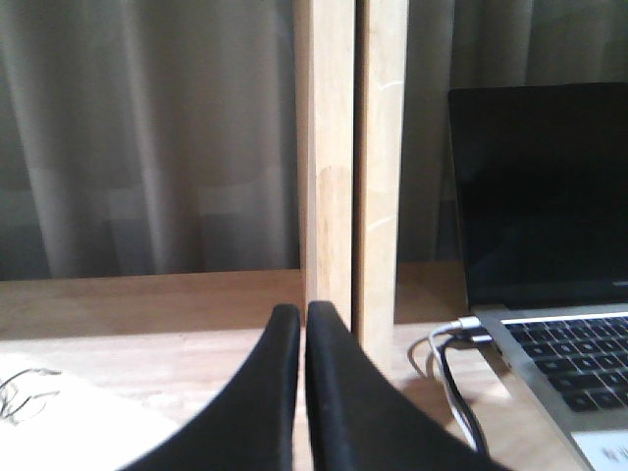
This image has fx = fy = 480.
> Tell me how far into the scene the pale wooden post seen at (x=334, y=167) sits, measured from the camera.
235 mm
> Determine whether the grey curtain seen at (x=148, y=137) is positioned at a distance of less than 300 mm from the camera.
No
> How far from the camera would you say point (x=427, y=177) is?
606 mm
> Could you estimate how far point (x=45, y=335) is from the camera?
460 mm
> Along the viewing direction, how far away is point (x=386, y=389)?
80 mm
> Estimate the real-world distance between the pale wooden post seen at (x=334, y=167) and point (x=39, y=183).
483 mm
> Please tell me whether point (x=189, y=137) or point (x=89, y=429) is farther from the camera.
Point (x=189, y=137)
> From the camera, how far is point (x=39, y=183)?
587 mm
